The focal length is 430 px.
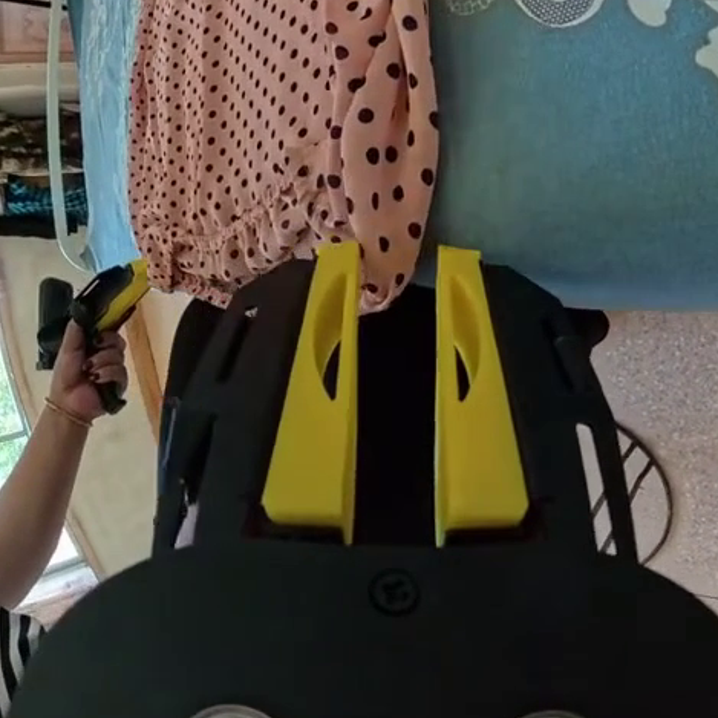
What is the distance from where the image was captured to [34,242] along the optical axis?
8.484 ft

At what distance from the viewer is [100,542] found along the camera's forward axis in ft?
10.851

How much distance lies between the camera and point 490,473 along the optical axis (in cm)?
7.0

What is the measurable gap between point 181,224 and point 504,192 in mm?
348

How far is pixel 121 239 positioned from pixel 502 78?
0.819 meters

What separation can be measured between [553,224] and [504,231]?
22 mm

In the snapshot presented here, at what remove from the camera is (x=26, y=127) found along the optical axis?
171.0 cm

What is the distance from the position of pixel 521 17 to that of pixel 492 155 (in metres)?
0.060

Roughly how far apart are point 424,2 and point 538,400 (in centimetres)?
17.1

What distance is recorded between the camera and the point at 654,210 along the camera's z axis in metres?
0.121

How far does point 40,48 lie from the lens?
4.555 ft

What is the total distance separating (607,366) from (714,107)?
2.251 ft

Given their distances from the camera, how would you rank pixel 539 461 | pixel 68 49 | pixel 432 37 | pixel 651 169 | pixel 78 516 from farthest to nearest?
1. pixel 78 516
2. pixel 68 49
3. pixel 432 37
4. pixel 651 169
5. pixel 539 461

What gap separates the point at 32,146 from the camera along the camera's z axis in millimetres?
1754

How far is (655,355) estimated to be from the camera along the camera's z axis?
614 mm

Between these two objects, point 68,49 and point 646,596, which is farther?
point 68,49

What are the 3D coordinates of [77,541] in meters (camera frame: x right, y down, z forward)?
(-2.417, 1.683, 3.181)

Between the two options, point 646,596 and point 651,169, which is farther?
point 651,169

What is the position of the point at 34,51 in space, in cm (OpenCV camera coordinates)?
(-167.0, -138.2, 139.4)

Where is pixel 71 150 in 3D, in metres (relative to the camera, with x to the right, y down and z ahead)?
(-1.626, -1.046, 1.877)

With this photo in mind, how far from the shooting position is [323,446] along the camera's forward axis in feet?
0.245

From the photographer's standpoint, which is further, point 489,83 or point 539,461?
point 489,83

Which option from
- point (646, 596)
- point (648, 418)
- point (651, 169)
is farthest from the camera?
point (648, 418)
